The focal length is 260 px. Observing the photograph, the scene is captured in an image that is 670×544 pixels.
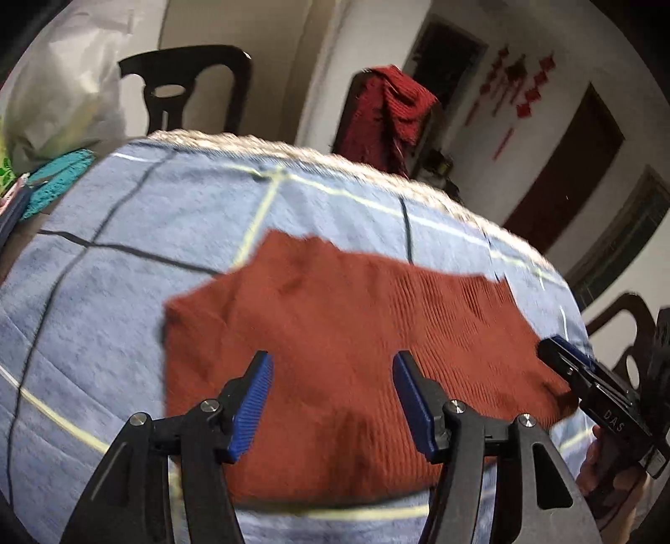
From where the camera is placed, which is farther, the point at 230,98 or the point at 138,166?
the point at 230,98

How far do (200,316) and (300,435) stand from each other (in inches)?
3.50

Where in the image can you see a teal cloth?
(59, 180)

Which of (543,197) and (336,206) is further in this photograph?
(543,197)

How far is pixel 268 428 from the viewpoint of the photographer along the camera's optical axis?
0.125 m

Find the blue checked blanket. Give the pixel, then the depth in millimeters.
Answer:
(126, 293), 154 millimeters

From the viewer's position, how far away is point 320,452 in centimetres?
12.7

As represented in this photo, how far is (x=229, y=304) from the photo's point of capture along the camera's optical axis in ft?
0.531

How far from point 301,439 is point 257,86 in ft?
3.060

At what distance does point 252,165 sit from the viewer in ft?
0.945

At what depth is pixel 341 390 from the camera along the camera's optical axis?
0.154 m

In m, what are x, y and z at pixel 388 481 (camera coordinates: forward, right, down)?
(0.127, 0.037, 0.122)

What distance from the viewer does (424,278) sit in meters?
0.251

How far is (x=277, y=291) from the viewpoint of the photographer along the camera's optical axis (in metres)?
0.177

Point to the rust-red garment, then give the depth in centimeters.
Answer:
[344,335], 18.3 centimeters

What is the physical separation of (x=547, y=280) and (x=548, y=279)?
1.3 centimetres

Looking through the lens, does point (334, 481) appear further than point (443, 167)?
No

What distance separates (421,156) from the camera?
3.042ft

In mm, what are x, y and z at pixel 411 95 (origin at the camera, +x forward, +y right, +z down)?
(716, 294, -706)

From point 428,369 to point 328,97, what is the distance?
1596mm
